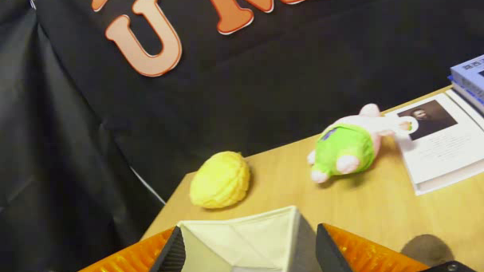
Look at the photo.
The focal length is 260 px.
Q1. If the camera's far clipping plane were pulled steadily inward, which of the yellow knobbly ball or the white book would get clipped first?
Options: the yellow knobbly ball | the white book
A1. the yellow knobbly ball

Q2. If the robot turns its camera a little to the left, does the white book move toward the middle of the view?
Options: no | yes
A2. no

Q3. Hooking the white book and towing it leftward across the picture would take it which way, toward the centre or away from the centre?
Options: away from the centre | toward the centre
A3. toward the centre

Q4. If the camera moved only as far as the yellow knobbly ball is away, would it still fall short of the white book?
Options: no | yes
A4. no

